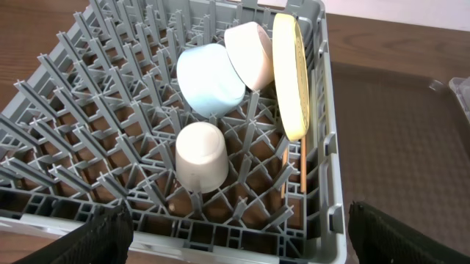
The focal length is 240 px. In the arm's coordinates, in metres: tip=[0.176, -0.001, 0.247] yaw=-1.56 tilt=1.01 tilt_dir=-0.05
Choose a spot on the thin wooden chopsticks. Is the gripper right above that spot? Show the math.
Thin wooden chopsticks: pixel (302, 165)
Where the gripper would land: (217, 252)
Gap right in the picture: about 0.129 m
Gap up in the picture: about 0.132 m
Picture right, in the arm's axes = (cos(yaw), sin(yaw)) = (cos(-1.56), sin(-1.56)) = (0.011, -1.000)
Picture up, in the arm's axes = (-sin(yaw), cos(yaw)) = (1.000, 0.011)
Move = gap right * picture right + gap up * picture up = 0.129 * (0.011, -1.000) + 0.132 * (1.000, 0.011) = (0.133, -0.128) m
New position = tip + move = (0.176, -0.001) + (0.133, -0.128) = (0.309, -0.129) m
Length of the move = sqrt(0.133^2 + (-0.128)^2) = 0.185 m
Lined up (within 0.02 m)? 0.185 >= 0.02, so no
